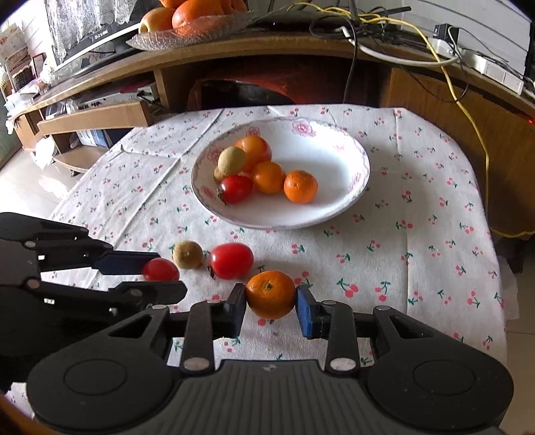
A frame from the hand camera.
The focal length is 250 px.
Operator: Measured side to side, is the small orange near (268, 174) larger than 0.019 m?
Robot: yes
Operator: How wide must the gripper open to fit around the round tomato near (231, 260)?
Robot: I'd put it at 0.035 m.
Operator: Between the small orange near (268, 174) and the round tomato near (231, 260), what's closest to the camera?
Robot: The round tomato is nearer.
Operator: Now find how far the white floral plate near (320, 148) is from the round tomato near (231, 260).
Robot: That's roughly 0.180 m.
